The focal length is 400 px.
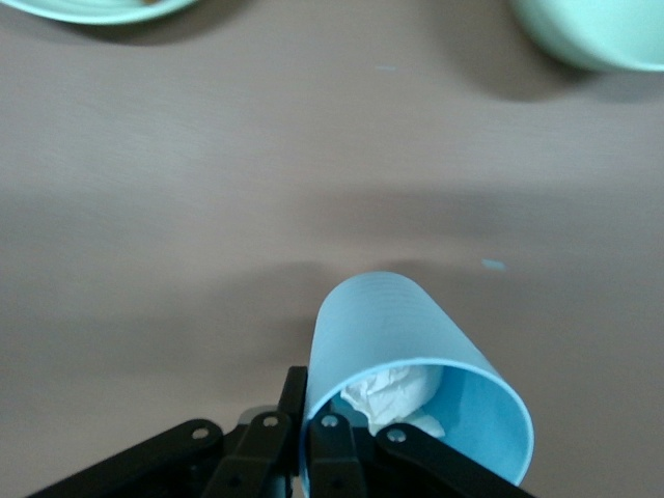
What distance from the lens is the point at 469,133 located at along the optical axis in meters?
0.234

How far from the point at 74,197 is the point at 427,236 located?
20.7cm

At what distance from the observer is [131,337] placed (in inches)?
9.61

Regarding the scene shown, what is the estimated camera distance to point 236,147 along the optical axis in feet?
0.750

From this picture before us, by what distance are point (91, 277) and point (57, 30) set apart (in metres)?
0.135

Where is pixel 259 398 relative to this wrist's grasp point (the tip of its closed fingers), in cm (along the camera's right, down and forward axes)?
(-3.8, 3.1, 9.1)

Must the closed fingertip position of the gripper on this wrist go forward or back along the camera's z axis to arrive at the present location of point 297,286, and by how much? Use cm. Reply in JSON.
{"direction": "forward", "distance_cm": 8.0}

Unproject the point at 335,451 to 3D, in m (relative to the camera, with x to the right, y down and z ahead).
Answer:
(0.000, 0.052, 0.105)

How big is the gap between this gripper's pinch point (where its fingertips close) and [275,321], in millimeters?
90

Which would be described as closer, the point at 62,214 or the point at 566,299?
the point at 62,214

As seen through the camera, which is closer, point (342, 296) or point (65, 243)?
point (342, 296)

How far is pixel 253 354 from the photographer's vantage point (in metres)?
0.250

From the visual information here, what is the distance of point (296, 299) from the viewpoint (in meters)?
0.246

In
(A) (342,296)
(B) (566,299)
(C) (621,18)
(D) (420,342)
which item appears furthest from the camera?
(B) (566,299)

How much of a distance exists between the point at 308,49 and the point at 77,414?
0.860 feet

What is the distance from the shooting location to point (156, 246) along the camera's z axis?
0.236 meters

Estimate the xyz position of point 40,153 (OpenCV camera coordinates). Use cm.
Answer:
(-16.5, -5.6, 22.3)

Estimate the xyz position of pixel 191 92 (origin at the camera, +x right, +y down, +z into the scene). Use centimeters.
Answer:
(-8.0, -8.9, 22.2)

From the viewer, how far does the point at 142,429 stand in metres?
0.255

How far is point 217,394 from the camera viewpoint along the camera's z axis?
254 millimetres

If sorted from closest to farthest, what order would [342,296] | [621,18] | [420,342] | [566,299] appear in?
1. [420,342]
2. [342,296]
3. [621,18]
4. [566,299]

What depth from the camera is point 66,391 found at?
9.75 inches

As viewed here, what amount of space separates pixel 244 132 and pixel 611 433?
0.313 metres

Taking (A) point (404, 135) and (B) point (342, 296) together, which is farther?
(A) point (404, 135)

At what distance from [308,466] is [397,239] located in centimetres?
15.5

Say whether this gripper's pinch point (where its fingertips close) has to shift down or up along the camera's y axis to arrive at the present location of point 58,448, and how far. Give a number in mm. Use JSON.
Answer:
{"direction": "down", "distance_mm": 62}

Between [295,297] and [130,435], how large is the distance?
14.0 centimetres
